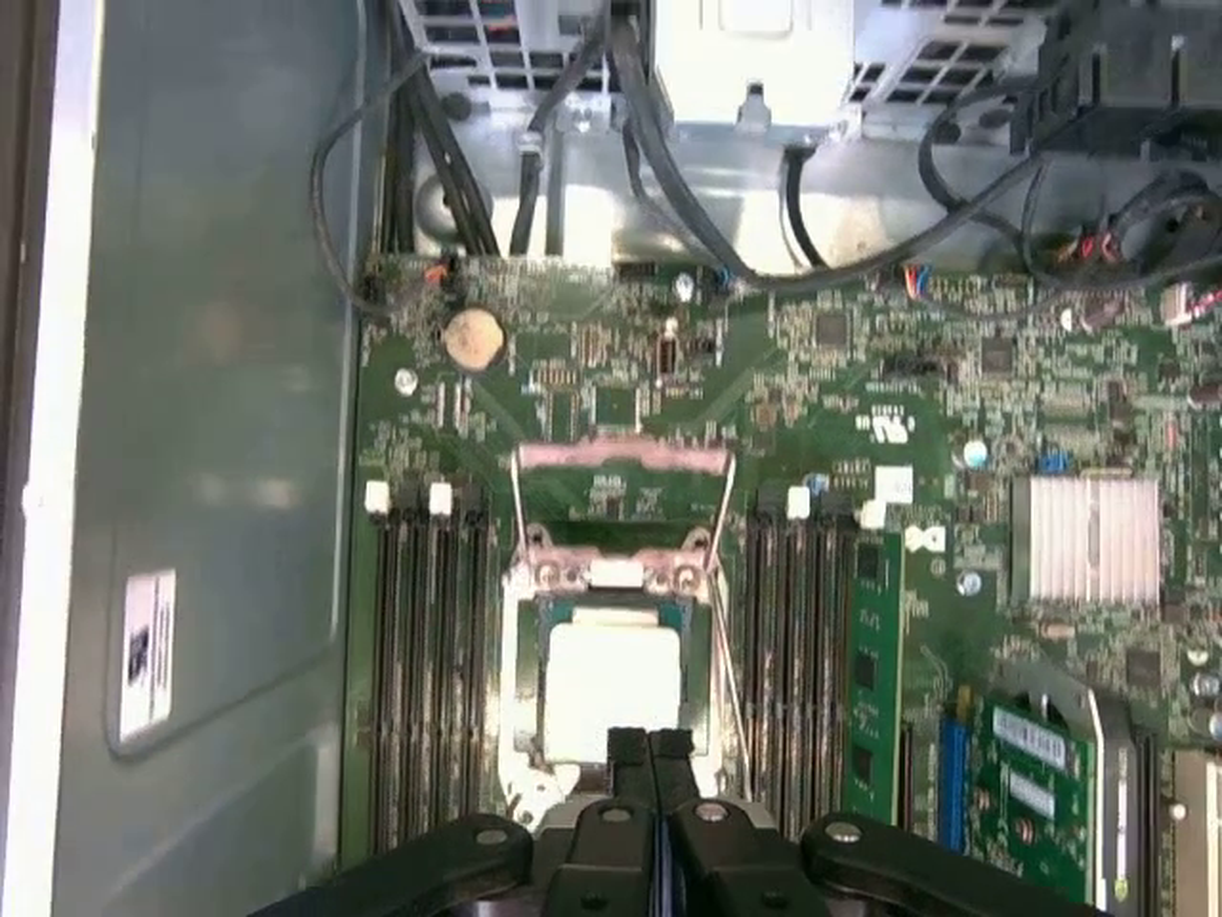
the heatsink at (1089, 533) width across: 4.8 cm
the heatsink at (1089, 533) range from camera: 25.1 cm
